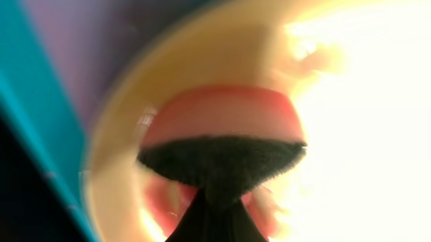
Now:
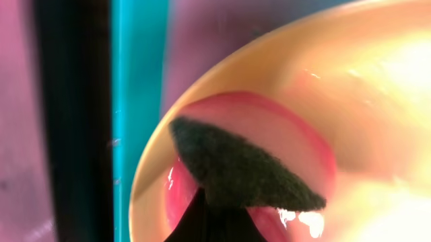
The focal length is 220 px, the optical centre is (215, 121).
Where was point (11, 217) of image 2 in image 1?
out of view
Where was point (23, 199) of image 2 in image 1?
out of view
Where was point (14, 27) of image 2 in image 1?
out of view
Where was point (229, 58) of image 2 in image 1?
[127, 73]
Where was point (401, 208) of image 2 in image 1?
[322, 148]
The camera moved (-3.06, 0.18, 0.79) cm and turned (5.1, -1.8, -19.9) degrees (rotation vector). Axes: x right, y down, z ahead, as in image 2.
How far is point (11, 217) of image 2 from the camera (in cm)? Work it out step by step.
In image 1: out of view, so can't triangulate
Depth ≈ 15.0 cm
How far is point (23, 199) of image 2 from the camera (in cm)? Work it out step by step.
In image 1: out of view, so can't triangulate
Depth ≈ 14.1 cm
